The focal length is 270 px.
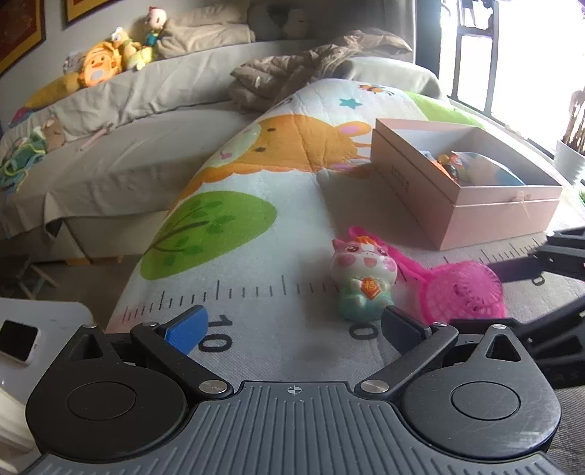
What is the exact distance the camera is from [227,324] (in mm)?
179

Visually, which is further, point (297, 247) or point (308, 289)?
point (297, 247)

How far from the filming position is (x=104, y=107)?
3.443 ft

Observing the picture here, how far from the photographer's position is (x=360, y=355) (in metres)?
0.164

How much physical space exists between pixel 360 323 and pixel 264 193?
0.628ft

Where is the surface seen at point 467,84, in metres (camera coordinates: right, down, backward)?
(2.077, -1.868, -2.372)

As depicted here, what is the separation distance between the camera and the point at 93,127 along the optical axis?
1.085 metres

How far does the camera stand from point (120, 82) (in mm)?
998

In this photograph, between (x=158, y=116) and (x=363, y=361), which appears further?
(x=158, y=116)

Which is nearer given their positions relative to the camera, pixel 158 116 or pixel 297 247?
pixel 297 247

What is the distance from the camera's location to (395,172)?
30.2cm

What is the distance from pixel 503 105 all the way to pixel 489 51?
0.642 metres

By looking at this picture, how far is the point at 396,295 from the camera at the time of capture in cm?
20.0

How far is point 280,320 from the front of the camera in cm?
18.3

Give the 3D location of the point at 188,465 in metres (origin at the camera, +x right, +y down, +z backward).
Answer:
(-0.019, 0.041, -0.034)

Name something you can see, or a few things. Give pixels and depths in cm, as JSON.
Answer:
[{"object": "pig figurine", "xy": [362, 278], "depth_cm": 17.7}, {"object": "play mat", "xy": [256, 227], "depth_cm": 26.5}]

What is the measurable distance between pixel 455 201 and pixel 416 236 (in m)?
0.061

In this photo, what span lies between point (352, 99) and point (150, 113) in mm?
1084
